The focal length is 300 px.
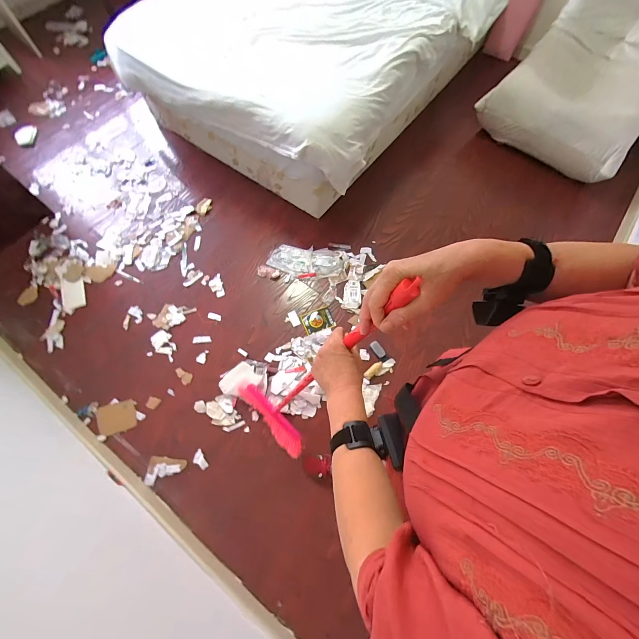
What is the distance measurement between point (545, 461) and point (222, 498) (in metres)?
1.123

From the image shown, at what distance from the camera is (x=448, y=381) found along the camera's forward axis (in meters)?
0.306

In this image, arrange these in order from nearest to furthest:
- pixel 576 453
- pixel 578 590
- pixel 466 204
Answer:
pixel 578 590 < pixel 576 453 < pixel 466 204

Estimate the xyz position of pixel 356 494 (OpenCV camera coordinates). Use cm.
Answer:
(4.0, 18.8, 32.5)

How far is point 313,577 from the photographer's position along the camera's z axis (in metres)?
0.983

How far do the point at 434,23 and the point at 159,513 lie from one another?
7.382 feet

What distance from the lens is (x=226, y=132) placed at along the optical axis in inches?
52.38

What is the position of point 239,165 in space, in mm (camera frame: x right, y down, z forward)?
(-400, -773, 1518)

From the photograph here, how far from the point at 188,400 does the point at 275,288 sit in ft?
1.927

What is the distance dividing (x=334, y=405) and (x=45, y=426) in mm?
1161

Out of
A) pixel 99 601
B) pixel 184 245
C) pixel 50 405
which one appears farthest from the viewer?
pixel 184 245

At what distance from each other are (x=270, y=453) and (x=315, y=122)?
4.041ft

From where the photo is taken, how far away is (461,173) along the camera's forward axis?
5.069 feet

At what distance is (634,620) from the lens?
122 millimetres

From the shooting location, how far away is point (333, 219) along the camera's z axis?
5.016ft

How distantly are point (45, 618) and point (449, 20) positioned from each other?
2425 mm

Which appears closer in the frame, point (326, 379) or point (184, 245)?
point (326, 379)

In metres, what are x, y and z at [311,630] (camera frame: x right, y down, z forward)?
(-0.025, 0.931, 0.904)

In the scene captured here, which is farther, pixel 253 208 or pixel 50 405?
pixel 253 208

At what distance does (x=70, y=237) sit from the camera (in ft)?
4.664

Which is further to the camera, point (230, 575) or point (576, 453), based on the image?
point (230, 575)

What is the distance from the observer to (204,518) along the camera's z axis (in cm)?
101.6

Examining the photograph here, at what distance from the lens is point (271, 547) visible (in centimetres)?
101.4
